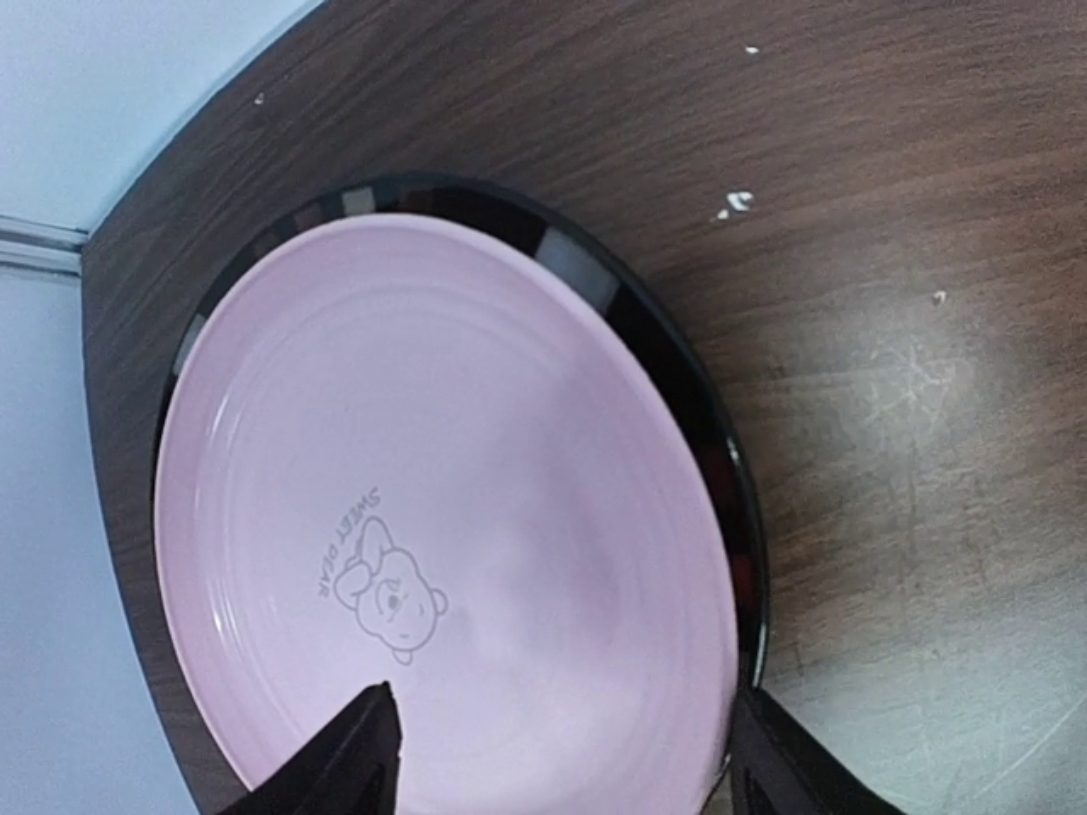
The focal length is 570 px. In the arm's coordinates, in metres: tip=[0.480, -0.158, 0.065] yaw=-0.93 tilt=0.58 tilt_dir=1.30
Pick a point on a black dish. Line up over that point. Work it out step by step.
Black dish: at (697, 425)
Where the gripper would land: (622, 654)
Offset right in the picture: about 0.018 m
Offset up in the picture: about 0.053 m
Picture right, in the arm's axes = (cos(yaw), sin(yaw)) = (cos(-0.93), sin(-0.93)) = (0.598, -0.802)
Picture up, in the arm's axes = (-sin(yaw), cos(yaw)) = (0.802, 0.598)
Move = offset right * picture right + offset up * picture up = 0.018 * (0.598, -0.802) + 0.053 * (0.802, 0.598) = (0.053, 0.017) m
Goal = tip + move = (0.480, -0.158) + (0.053, 0.017) = (0.533, -0.141) m
Distance to move = sqrt(0.053^2 + 0.017^2) = 0.056 m
Lined up before the move (within 0.02 m)? 0.056 >= 0.02, so no
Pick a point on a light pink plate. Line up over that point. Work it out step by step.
Light pink plate: at (425, 511)
Where the gripper would land: (622, 654)
Offset right in the picture: about -0.057 m
Offset up in the picture: about 0.030 m
Picture right, in the arm's axes = (cos(yaw), sin(yaw)) = (cos(-0.93), sin(-0.93)) = (0.598, -0.802)
Picture up, in the arm's axes = (-sin(yaw), cos(yaw)) = (0.802, 0.598)
Move = offset right * picture right + offset up * picture up = -0.057 * (0.598, -0.802) + 0.030 * (0.802, 0.598) = (-0.010, 0.064) m
Goal = tip + move = (0.480, -0.158) + (-0.010, 0.064) = (0.470, -0.094) m
Distance to move = sqrt((-0.010)^2 + 0.064^2) = 0.065 m
Lined up before the move (within 0.02 m)? 0.065 >= 0.02, so no
